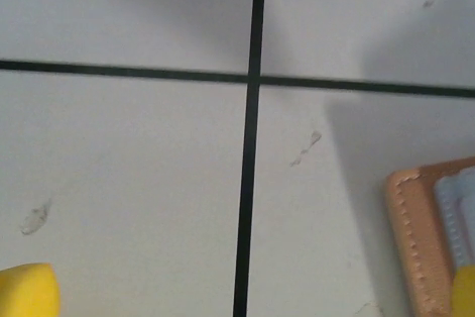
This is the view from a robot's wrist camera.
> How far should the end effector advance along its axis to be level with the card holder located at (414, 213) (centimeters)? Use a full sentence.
The fingertips would draw level with the card holder located at (414, 213) after a forward move of 2.5 cm.
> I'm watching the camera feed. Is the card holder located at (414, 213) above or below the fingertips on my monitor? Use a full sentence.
The card holder located at (414, 213) appears above the fingertips in the picture.
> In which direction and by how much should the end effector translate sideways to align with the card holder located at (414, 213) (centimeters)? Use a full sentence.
The sideways correction needed to align the end effector with the card holder located at (414, 213) is 4.7 cm to the right.
